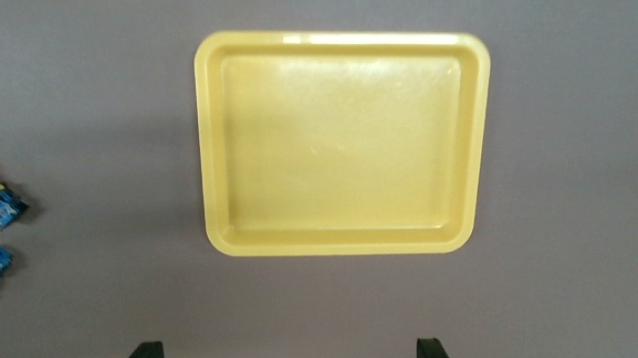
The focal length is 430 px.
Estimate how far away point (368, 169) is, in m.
0.536
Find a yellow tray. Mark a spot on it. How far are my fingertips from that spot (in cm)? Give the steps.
Where the fingertips would meet: at (291, 347), depth ≈ 16.4 cm
Yellow tray: at (341, 139), depth ≈ 52.4 cm
Ahead = object depth − fingertip depth = 52.4 − 16.4 = 36.0 cm
Right of the fingertips ≈ 3.7 cm
Down from the fingertips ≈ -12.3 cm
Straight-line distance = √(ahead² + right² + down²) = √(36.0² + 3.7² + (-12.3)²) = 38.2 cm
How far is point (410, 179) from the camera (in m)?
0.542
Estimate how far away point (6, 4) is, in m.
0.468
